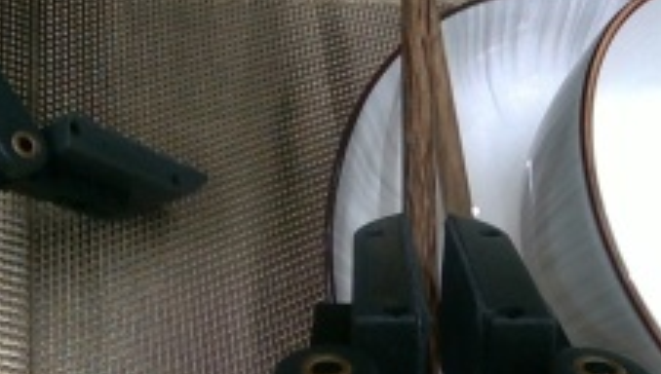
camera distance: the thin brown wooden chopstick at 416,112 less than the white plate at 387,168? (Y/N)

Y

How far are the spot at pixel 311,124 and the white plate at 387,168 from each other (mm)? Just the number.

35

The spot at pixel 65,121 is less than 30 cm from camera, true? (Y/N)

Y

